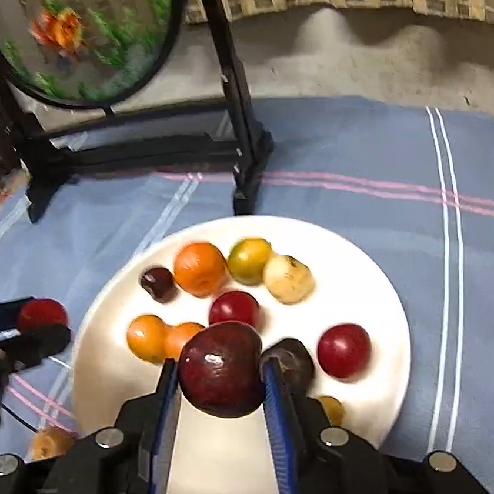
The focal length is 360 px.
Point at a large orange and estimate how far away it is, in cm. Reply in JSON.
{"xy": [200, 271], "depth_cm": 29.8}
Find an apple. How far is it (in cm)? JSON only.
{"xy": [344, 349], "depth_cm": 22.1}
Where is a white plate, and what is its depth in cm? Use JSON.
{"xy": [223, 468], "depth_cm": 22.2}
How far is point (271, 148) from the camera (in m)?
0.44
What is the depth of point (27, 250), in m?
0.45
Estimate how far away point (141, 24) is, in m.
0.30
